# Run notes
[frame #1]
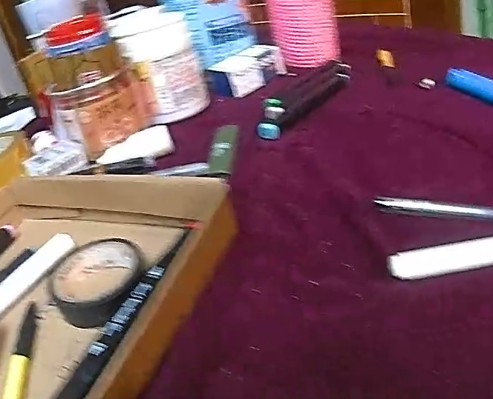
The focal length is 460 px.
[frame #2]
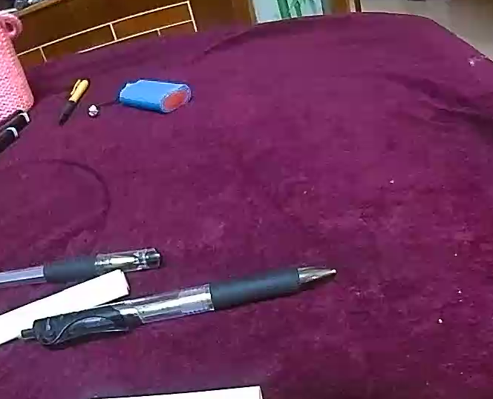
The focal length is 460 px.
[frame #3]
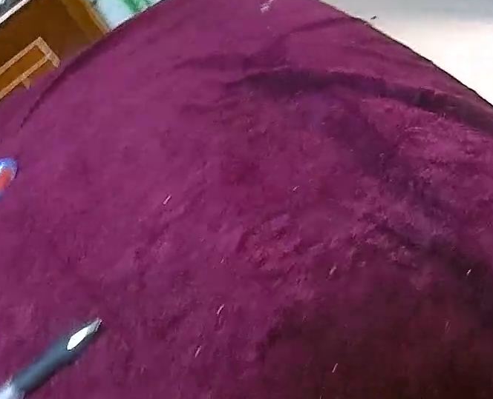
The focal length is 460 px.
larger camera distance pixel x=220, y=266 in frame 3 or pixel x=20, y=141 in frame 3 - Pixel x=20, y=141 in frame 3.
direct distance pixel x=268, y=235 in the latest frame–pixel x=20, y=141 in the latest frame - 35.3 cm.
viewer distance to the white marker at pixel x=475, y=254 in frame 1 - 23.7 cm.
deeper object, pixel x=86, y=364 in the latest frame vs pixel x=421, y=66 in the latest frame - Pixel x=421, y=66 in the latest frame.
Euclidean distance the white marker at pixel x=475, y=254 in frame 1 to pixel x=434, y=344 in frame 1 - 6.6 cm.
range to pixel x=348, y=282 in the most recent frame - 16.7 cm.
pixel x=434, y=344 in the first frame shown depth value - 20.2 cm.
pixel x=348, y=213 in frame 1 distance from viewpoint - 29.6 cm.
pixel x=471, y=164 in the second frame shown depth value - 26.1 cm.
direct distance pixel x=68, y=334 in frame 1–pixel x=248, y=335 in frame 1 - 10.2 cm.
